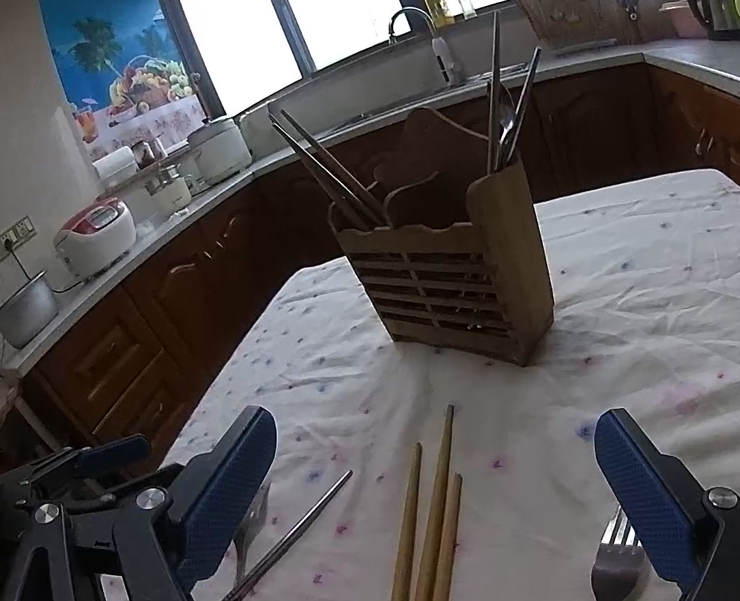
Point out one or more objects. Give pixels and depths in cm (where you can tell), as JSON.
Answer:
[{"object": "rice cooker", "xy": [91, 237], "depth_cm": 100.4}, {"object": "sink", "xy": [378, 112]}]

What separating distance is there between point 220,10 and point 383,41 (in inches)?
36.88

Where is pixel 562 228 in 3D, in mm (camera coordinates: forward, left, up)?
(388, -193, 74)

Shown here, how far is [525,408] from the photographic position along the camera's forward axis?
0.235 meters

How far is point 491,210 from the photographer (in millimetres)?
224

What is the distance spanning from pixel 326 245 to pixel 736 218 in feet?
4.371

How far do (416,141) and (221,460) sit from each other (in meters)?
0.262

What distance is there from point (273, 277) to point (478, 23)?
1.219m

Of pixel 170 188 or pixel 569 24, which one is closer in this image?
pixel 569 24

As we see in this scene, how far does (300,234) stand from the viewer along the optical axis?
1.508m

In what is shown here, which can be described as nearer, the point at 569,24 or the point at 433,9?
the point at 569,24

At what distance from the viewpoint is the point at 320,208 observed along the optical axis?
4.653ft

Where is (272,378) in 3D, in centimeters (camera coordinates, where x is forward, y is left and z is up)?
(39.3, 9.5, -7.5)

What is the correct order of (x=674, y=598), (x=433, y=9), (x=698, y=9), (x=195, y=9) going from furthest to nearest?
(x=195, y=9) → (x=433, y=9) → (x=698, y=9) → (x=674, y=598)

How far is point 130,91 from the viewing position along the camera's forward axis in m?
1.569

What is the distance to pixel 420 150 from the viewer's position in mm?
290

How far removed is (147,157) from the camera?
1558 mm

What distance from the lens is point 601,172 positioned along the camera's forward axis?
0.978 metres
